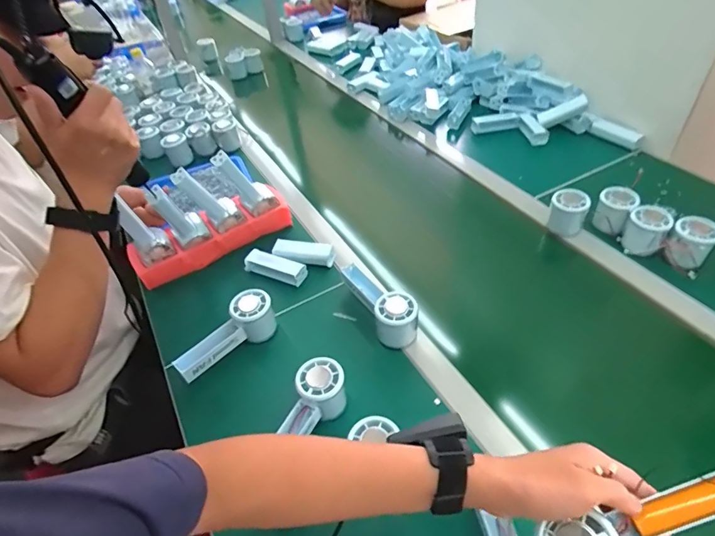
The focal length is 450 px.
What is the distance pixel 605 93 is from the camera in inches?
38.93

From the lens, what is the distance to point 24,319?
488 millimetres

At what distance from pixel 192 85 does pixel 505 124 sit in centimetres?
86.2

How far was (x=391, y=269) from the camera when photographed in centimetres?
188.1

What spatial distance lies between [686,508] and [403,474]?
0.212 m

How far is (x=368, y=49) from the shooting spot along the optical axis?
4.883 ft

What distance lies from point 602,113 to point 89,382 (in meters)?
1.138

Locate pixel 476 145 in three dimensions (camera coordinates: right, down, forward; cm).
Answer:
(28.0, -28.8, 104.7)

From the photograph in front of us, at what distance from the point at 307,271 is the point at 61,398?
0.425m

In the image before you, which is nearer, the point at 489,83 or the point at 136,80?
the point at 489,83

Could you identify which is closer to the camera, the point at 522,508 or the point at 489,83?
the point at 522,508

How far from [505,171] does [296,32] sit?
41.34 inches

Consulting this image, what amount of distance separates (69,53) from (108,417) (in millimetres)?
743

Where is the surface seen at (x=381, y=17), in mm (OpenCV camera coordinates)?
(89, -946, 1680)

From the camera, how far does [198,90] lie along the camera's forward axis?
1.227 m

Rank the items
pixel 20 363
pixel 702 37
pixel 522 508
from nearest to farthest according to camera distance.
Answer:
pixel 522 508 → pixel 20 363 → pixel 702 37

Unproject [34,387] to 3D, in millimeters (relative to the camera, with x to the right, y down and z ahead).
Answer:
(-390, 145, 540)

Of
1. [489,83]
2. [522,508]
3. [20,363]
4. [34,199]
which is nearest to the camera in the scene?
[522,508]

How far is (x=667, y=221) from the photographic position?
667mm

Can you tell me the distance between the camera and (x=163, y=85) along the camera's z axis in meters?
1.306

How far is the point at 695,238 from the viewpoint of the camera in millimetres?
645

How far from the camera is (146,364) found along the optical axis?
29.00 inches

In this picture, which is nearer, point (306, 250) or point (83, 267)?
point (83, 267)
